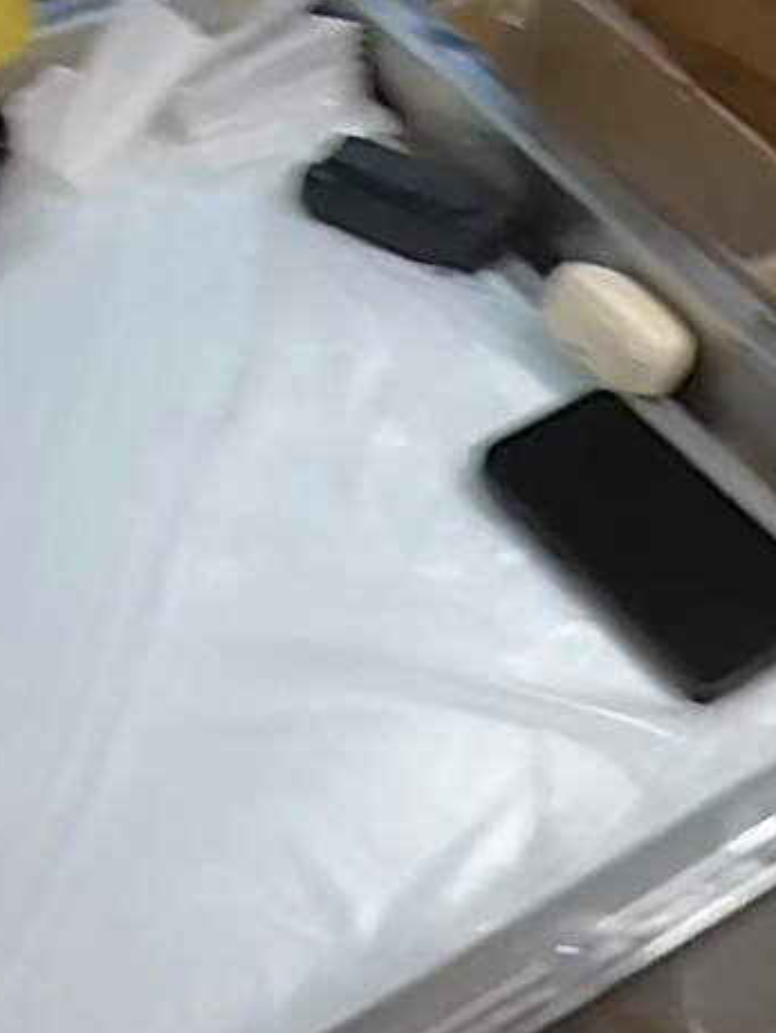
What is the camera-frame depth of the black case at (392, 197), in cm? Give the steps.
Edge pixels: (303, 172), (508, 236)
Actual size parallel to the image plane ≈ 10.4 cm
Apparent size = √((508 − 303)² + (236 − 172)²) = 215 px
Focal length ≈ 1360 px
Depth = focal length × actual size ÷ apparent size = 1360 × 10.4 ÷ 215 = 65.8 cm
